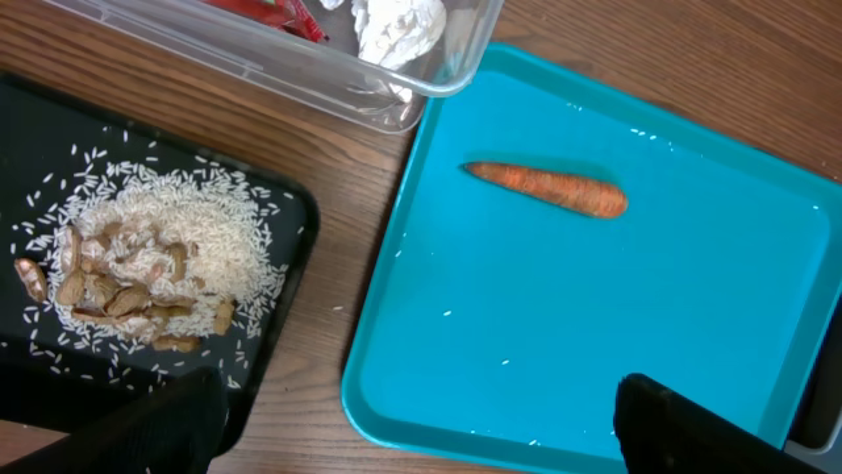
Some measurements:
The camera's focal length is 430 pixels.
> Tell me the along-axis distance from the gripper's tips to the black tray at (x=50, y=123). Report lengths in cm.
18.8 cm
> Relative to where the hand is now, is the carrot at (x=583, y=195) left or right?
Right
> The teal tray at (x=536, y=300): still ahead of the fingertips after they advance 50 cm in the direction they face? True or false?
False
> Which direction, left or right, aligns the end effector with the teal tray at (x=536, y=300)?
Right
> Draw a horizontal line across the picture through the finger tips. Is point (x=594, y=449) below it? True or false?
True
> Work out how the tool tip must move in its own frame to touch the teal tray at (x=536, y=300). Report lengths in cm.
Right: 9.1 cm, down: 12.1 cm and forward: 21.1 cm
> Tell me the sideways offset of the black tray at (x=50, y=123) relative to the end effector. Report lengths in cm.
Left: 22.3 cm
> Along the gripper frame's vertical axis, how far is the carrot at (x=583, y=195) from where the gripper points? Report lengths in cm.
Down: 3.6 cm
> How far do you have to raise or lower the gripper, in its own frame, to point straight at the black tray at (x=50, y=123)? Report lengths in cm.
Up: 2.2 cm
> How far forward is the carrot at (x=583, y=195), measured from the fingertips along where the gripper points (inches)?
8.7 in
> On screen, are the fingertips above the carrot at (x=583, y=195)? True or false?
False
